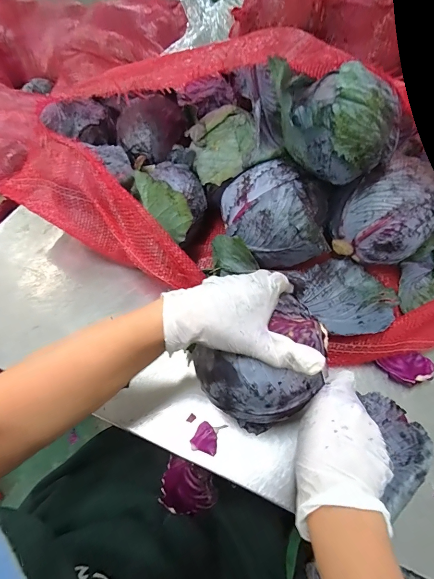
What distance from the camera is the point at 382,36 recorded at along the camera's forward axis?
1.862 feet

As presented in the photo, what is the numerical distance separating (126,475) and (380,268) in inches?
19.92

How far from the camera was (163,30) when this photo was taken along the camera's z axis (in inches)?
42.51

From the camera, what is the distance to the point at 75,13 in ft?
3.948

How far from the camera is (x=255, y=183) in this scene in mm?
427

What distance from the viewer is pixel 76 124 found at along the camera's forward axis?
1.691 ft

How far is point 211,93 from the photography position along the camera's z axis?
1.850 feet

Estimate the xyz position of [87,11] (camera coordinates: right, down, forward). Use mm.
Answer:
(-475, -1022, 1142)

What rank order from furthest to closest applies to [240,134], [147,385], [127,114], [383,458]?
1. [127,114]
2. [240,134]
3. [147,385]
4. [383,458]

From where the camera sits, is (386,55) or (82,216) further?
(386,55)

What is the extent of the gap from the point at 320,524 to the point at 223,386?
13.3cm

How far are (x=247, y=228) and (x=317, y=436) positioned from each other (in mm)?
277

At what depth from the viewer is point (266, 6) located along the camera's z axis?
52.8 cm

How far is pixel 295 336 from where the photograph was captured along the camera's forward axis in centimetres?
30.8

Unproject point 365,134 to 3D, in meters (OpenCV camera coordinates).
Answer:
(0.167, -0.175, 0.351)

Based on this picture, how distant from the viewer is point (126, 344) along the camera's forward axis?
281 millimetres

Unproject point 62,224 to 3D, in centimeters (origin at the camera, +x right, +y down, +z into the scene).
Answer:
(-24.4, -10.3, 49.2)

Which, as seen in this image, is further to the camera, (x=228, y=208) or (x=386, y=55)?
(x=386, y=55)

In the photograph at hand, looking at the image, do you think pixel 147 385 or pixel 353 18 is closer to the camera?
pixel 147 385

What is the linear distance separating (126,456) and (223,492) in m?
0.158

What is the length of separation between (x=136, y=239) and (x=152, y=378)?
19.5 centimetres

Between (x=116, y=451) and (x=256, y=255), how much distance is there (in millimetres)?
376

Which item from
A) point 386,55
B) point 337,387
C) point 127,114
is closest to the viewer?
point 337,387
